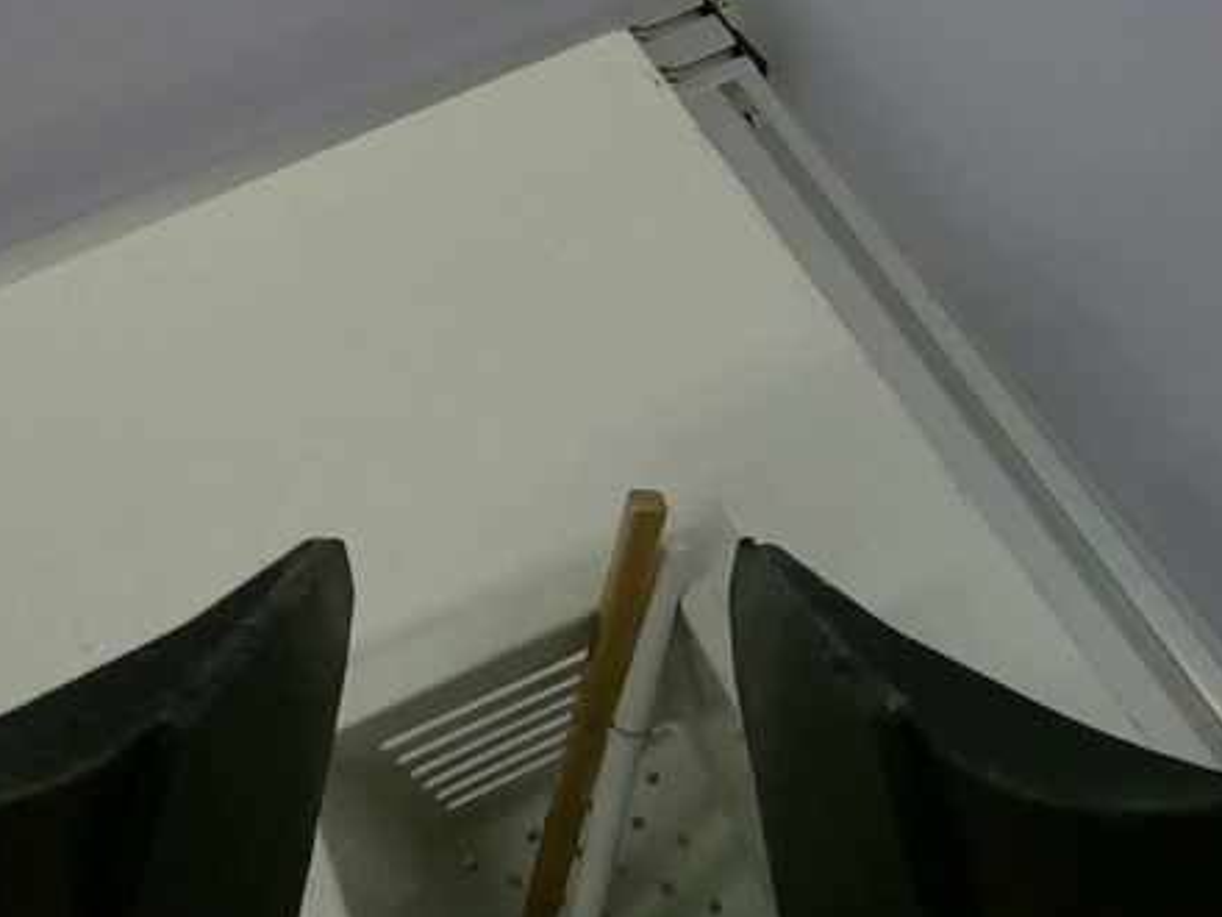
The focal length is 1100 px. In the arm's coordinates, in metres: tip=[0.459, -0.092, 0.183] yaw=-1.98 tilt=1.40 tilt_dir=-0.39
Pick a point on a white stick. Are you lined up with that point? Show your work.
White stick: at (609, 796)
Spot straight below the gripper: (577, 689)
Offset right in the picture ≈ 0.004 m
Offset up in the picture ≈ -0.016 m
Picture right, in the arm's axes = (cos(yaw), sin(yaw)) = (cos(-1.98), sin(-1.98)) = (-0.398, -0.917)
Picture up, in the arm's axes = (-sin(yaw), cos(yaw)) = (0.917, -0.398)
Move = offset right * picture right + offset up * picture up = 0.004 * (-0.398, -0.917) + (-0.016) * (0.917, -0.398) = (-0.016, 0.003) m
New position = tip + move = (0.459, -0.092) + (-0.016, 0.003) = (0.443, -0.089) m
Length of the move = sqrt((-0.016)^2 + 0.003^2) = 0.016 m
Lined up (within 0.02 m)? 0.016 < 0.02, so yes
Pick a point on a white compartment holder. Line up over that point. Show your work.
White compartment holder: at (465, 723)
Spot straight below the gripper: (577, 689)
Offset right in the picture ≈ -0.025 m
Offset up in the picture ≈ -0.001 m
Picture right, in the arm's axes = (cos(yaw), sin(yaw)) = (cos(-1.98), sin(-1.98)) = (-0.398, -0.917)
Picture up, in the arm's axes = (-sin(yaw), cos(yaw)) = (0.917, -0.398)
Move = offset right * picture right + offset up * picture up = -0.025 * (-0.398, -0.917) + (-0.001) * (0.917, -0.398) = (0.009, 0.023) m
New position = tip + move = (0.459, -0.092) + (0.009, 0.023) = (0.468, -0.069) m
Length of the move = sqrt(0.009^2 + 0.023^2) = 0.025 m
Lined up to begin with (within 0.02 m)? 0.025 >= 0.02, so no
